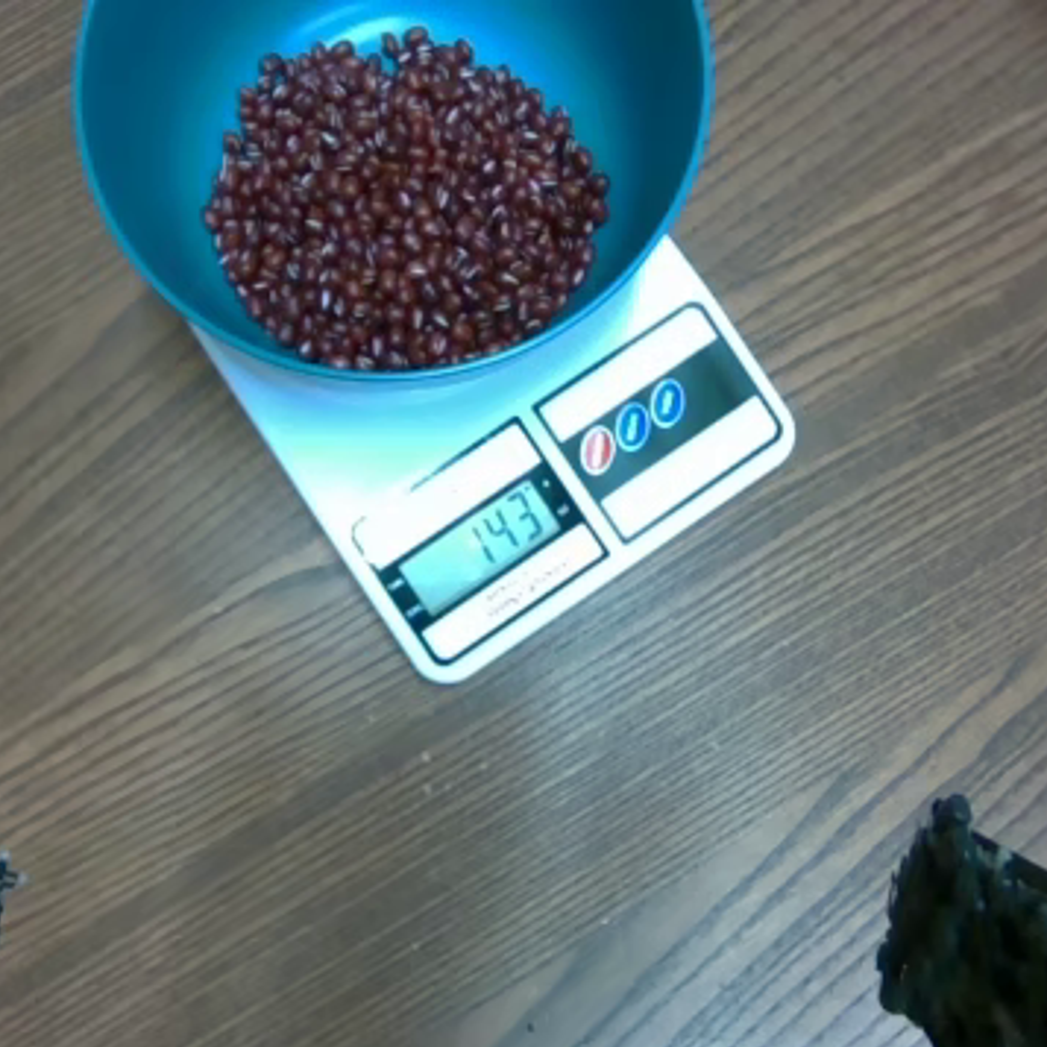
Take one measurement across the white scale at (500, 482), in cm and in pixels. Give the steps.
Actual span: about 15.0 cm
Opposite edges: (317, 515), (688, 268)
Span in the image = sqrt((688 - 317)^2 + (515 - 268)^2) = 446 px
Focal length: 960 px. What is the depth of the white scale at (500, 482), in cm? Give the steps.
Depth = focal length * actual span / span in the image = 960 * 15.0 / 446 = 32.3 cm
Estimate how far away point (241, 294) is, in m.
0.291
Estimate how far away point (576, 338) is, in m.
0.318
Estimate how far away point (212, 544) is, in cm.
33.3
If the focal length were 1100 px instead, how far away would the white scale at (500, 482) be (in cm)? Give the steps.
Depth = focal length * actual span / span in the image = 1100 * 15.0 / 446 = 37.0 cm
